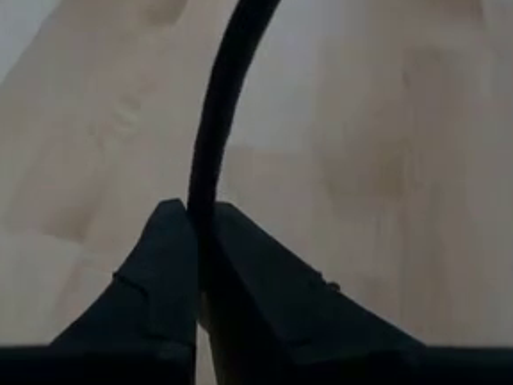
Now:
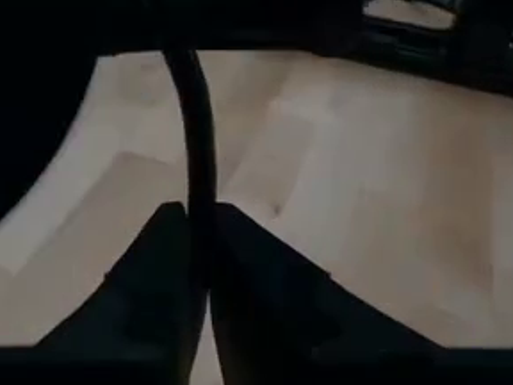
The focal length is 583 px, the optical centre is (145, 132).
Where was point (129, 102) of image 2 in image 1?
out of view
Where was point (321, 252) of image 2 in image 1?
[304, 18]
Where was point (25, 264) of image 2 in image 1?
out of view
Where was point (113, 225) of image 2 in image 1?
[83, 38]
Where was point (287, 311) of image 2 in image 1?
on the gripper
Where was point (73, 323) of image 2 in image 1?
on the gripper
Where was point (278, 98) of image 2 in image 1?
out of view
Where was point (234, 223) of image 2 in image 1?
on the gripper
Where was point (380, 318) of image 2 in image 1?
on the gripper
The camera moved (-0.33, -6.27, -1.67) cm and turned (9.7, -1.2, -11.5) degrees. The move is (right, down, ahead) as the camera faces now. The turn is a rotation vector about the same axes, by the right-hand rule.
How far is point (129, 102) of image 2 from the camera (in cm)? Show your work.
Same point in image 1: out of view, so can't triangulate
Depth ≈ 49.1 cm
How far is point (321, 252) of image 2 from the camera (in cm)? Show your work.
Same point in image 1: (304, 18)
Lens distortion: small
Without the rotation = (304, 18) rotated by (-9.7, 1.2, 11.5) degrees = (324, 152)
Shift in y = 152 - 252 = -100 px
Pixels from centre = 152 - 132 = 20 px
Depth = (focal length × move down - pixels from centre × move ahead) / shift = (583 × (-6.27) - 20 × (-1.67)) / (-100) = (-3655.41 - (-33.4)) / (-100) = -3622.01 / (-100) = 36.2 cm
